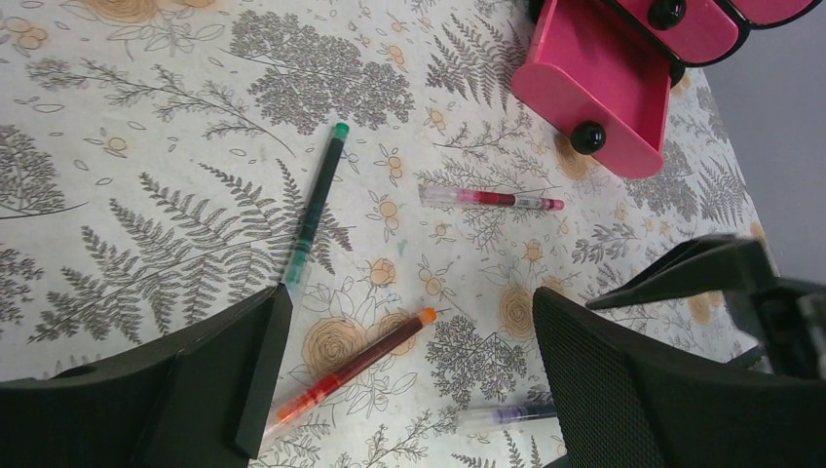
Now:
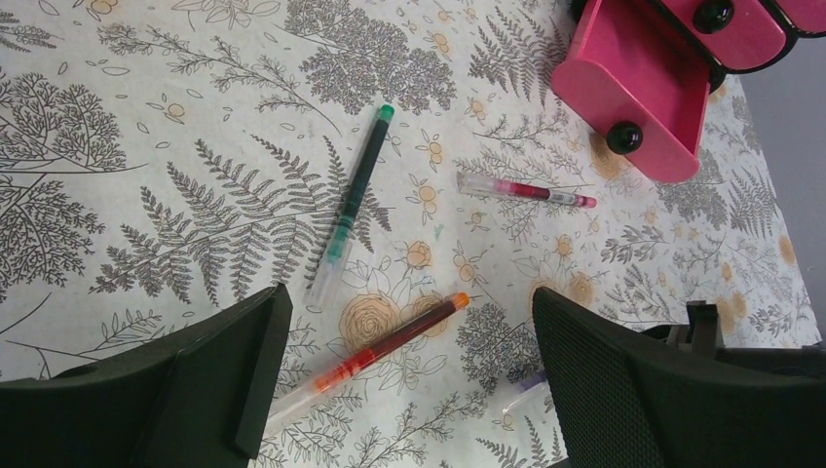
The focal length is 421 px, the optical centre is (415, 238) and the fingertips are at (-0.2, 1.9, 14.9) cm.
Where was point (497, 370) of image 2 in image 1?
[470, 382]
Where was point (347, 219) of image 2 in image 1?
[303, 243]
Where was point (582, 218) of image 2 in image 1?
[551, 221]
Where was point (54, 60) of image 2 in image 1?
out of view
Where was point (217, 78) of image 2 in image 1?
[160, 108]
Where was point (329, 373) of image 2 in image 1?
[293, 403]
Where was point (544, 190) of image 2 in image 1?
[509, 196]
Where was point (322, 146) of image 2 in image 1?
[276, 170]
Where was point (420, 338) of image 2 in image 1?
[388, 358]
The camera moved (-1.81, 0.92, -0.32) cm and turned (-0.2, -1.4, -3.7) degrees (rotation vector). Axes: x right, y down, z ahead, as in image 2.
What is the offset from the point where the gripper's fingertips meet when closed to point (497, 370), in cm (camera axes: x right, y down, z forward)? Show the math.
Match in image 1: (470, 382)
Lens distortion: small
Corrected for the turn = (470, 382) rotated by (0.2, 1.4, 3.7) degrees = (471, 384)
Shift in x = 471 - 497 = -26 px
Pixels from centre = 471 - 415 = 56 px
Depth = (focal length · move right - pixels from centre · move ahead) / shift = (421 · (-1.81) - 56 · (-0.32)) / (-26) = (-762.01 - (-17.92)) / (-26) = -744.09 / (-26) = 28.6 cm
Right of the camera = (x - centre x) · depth / focal length = (497 - 415) · 28.6 / 421 = 5.6 cm
Down from the camera = (y - centre y) · depth / focal length = (370 - 238) · 28.6 / 421 = 9.0 cm
From the fingertips = (right, down, depth) - fingertips = (5.6, 9.0, 28.6) - (-0.2, 1.9, 14.9) = (5.8, 7.1, 13.7) cm
Would closing now pinch that exact spot? no
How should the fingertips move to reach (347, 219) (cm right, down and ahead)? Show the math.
Match in image 1: (303, 243)
Lens distortion: small
Corrected for the turn = (303, 243) rotated by (0.2, 1.4, 3.7) degrees = (314, 235)
Shift in x = 314 - 347 = -33 px
Pixels from centre = 314 - 415 = -101 px
Depth = (focal length · move right - pixels from centre · move ahead) / shift = (421 · (-1.81) - (-101) · (-0.32)) / (-33) = (-762.01 - 32.32) / (-33) = -794.33 / (-33) = 24.1 cm
Right of the camera = (x - centre x) · depth / focal length = (347 - 415) · 24.1 / 421 = -3.9 cm
Down from the camera = (y - centre y) · depth / focal length = (219 - 238) · 24.1 / 421 = -1.1 cm
From the fingertips = (right, down, depth) - fingertips = (-3.9, -1.1, 24.1) - (-0.2, 1.9, 14.9) = (-3.7, -3.0, 9.2) cm
Would closing now pinch that exact spot? no
